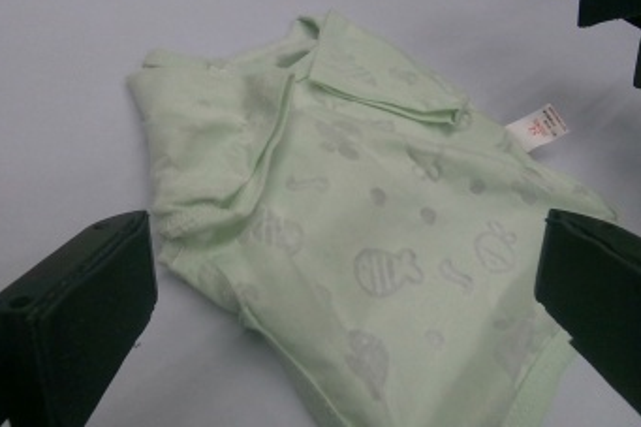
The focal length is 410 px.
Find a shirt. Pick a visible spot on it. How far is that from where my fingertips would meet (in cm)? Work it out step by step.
Where the fingertips would meet: pixel (338, 228), depth ≈ 11.4 cm
Shirt: pixel (356, 209), depth ≈ 19.2 cm
Forward = object depth - fingertip depth = 19.2 - 11.4 = 7.8 cm
Right of the fingertips ≈ 1.5 cm
Down from the fingertips ≈ -0.4 cm
Straight-line distance = √(forward² + right² + down²) = √(7.8² + 1.5² + (-0.4)²) = 8.0 cm
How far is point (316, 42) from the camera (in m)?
0.27
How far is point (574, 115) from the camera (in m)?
0.28
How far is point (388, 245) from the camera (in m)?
0.18
